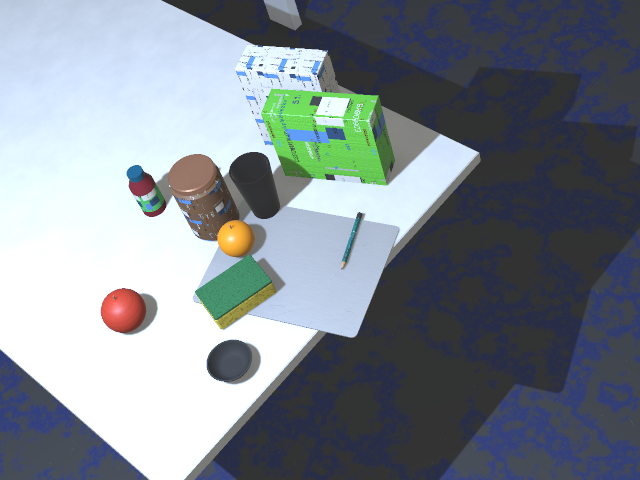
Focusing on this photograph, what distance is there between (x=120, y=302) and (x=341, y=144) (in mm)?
455

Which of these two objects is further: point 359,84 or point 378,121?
point 359,84

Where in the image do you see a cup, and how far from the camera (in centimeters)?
[259, 190], 172.0 centimeters

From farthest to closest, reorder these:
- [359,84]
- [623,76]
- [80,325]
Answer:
[359,84] > [623,76] > [80,325]

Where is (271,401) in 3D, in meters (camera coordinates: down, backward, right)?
(0.373, -2.334, -0.112)

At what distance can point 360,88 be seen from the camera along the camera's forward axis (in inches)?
112.81

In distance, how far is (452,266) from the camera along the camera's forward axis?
8.011ft

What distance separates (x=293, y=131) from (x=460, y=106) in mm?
1112

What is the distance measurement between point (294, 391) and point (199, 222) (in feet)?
2.37

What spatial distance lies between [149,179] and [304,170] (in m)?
0.28

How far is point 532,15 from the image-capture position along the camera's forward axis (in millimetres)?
2883

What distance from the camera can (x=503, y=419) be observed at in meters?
2.18

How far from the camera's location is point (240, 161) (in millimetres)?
1746

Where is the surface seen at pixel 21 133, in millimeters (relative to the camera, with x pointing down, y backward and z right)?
(-219, -2077, -613)

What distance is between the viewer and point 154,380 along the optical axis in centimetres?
164.8

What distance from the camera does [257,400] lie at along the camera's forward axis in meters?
1.59

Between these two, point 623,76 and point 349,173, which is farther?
point 623,76

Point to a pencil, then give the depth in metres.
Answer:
(351, 239), 1.714 metres

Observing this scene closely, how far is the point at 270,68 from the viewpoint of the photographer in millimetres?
1726
